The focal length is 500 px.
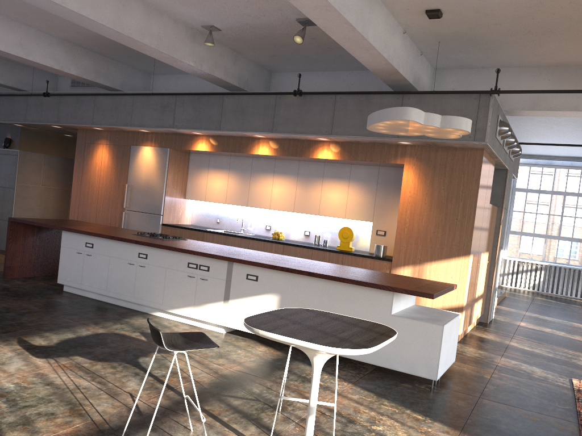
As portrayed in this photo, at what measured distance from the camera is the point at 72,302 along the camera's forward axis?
268 inches

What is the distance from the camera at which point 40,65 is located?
8.32m

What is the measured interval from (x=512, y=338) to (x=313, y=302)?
3.94m

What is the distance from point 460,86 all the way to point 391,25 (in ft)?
6.82

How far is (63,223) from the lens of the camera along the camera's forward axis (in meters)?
7.85

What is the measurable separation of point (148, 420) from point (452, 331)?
3.21 m

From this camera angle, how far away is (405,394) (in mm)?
4742

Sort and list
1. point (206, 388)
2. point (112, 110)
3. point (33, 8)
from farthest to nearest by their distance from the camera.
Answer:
point (112, 110), point (33, 8), point (206, 388)

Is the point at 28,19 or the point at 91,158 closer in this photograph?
the point at 28,19

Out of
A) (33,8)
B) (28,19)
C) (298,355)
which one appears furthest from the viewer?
(28,19)

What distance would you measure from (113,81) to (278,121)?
3868mm

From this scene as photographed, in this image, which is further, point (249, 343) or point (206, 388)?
point (249, 343)

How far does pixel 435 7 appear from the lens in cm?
546

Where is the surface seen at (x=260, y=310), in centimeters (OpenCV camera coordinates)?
(-61, 95, 585)

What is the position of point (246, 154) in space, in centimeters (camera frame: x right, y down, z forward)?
(-113, -128, 860)

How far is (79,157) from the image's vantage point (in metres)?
10.4

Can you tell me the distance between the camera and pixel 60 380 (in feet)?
13.6

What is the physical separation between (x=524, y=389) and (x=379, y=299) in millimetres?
1837

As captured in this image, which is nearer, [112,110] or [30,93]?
[112,110]

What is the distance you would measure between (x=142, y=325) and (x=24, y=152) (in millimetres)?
6667

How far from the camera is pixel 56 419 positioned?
345 centimetres

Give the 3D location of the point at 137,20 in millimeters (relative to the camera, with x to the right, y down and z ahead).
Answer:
(-2158, -2581, 6214)

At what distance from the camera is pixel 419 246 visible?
7146 mm
